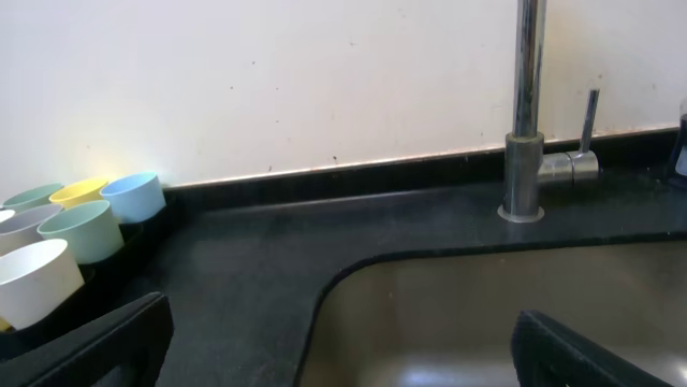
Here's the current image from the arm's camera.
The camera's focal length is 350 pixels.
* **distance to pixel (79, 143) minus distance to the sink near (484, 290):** 171 millimeters
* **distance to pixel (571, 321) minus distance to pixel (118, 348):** 303 millimeters
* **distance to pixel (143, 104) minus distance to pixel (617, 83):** 85 millimeters
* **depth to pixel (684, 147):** 377 millimeters
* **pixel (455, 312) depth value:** 387 millimeters
